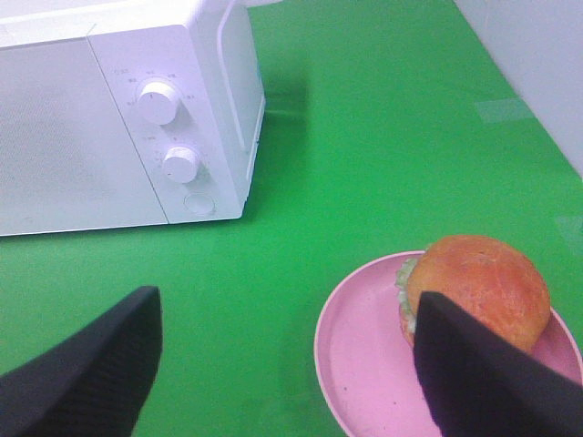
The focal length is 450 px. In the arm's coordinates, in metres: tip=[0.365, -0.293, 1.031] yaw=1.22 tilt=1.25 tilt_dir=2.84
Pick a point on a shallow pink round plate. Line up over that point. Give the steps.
Shallow pink round plate: at (367, 377)
Where the gripper would land: below the image
Offset right in the image ≈ 0.032 m
Offset up in the image ≈ 0.135 m
Image right, in the arm's axes = (cos(yaw), sin(yaw)) = (cos(1.22), sin(1.22)) = (0.344, 0.939)
Image up, in the arm's axes = (-sin(yaw), cos(yaw)) = (-0.939, 0.344)
Move = offset right · image right + offset up · image up = 0.032 · (0.344, 0.939) + 0.135 · (-0.939, 0.344) = (-0.116, 0.076) m
New position = tip + move = (0.365, -0.293) + (-0.116, 0.076) = (0.249, -0.217) m
Distance to move = √((-0.116)² + 0.076²) = 0.139 m
Already lined up (within 0.02 m)? 0.139 ≥ 0.02, so no
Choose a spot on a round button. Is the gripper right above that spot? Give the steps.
Round button: at (158, 99)
Where the gripper would land: below the image
Offset right in the image ≈ -0.131 m
Offset up in the image ≈ 0.317 m
Image right, in the arm's axes = (cos(yaw), sin(yaw)) = (cos(1.22), sin(1.22)) = (0.344, 0.939)
Image up, in the arm's axes = (-sin(yaw), cos(yaw)) = (-0.939, 0.344)
Move = offset right · image right + offset up · image up = -0.131 · (0.344, 0.939) + 0.317 · (-0.939, 0.344) = (-0.343, -0.014) m
New position = tip + move = (0.365, -0.293) + (-0.343, -0.014) = (0.022, -0.307) m
Distance to move = √((-0.343)² + (-0.014)²) = 0.343 m
Lined up (within 0.02 m)? 0.343 ≥ 0.02, so no
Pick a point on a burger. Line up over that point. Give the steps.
Burger: at (480, 272)
Where the gripper would land: below the image
Offset right in the image ≈ 0.118 m
Offset up in the image ≈ 0.147 m
Image right, in the arm's axes = (cos(yaw), sin(yaw)) = (cos(1.22), sin(1.22)) = (0.344, 0.939)
Image up, in the arm's axes = (-sin(yaw), cos(yaw)) = (-0.939, 0.344)
Move = offset right · image right + offset up · image up = 0.118 · (0.344, 0.939) + 0.147 · (-0.939, 0.344) = (-0.097, 0.161) m
New position = tip + move = (0.365, -0.293) + (-0.097, 0.161) = (0.268, -0.132) m
Distance to move = √((-0.097)² + 0.161²) = 0.188 m
Already lined up (within 0.02 m)? 0.188 ≥ 0.02, so no
